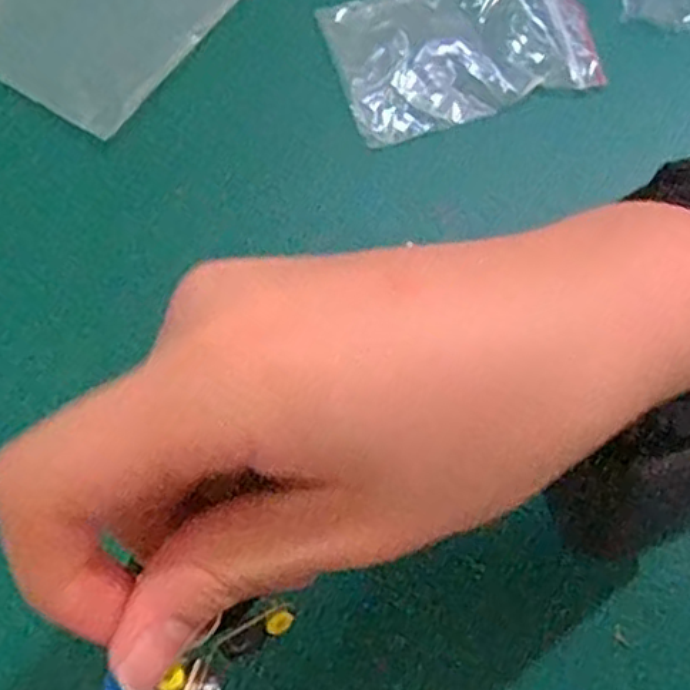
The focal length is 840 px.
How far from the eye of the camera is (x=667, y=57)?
0.365m

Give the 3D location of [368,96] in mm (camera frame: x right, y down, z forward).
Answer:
(11, -111, 373)

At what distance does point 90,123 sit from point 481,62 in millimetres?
173

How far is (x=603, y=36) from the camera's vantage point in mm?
367

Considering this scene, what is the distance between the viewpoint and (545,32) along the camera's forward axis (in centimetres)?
37.1

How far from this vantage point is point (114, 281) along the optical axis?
0.378 m

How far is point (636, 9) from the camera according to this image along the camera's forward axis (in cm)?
36.8

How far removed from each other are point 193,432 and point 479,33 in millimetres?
282

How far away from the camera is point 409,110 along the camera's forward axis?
367 millimetres

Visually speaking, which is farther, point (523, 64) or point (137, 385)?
point (523, 64)

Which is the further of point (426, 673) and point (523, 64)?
point (523, 64)

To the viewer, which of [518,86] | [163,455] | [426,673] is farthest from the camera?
[518,86]

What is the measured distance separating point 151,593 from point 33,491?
0.115ft

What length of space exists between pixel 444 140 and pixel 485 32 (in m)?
0.059

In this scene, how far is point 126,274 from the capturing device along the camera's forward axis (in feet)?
1.237

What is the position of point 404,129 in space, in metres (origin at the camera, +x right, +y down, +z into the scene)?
(0.026, -0.095, 0.364)

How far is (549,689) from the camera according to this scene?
29.1 cm

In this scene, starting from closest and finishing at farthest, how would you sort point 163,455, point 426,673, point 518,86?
point 163,455 < point 426,673 < point 518,86

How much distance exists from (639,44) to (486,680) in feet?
0.903

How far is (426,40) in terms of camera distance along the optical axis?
37.4 cm

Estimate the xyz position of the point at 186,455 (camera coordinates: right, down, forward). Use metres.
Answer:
(-0.029, 0.020, 0.165)

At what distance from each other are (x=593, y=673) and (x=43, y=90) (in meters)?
0.329
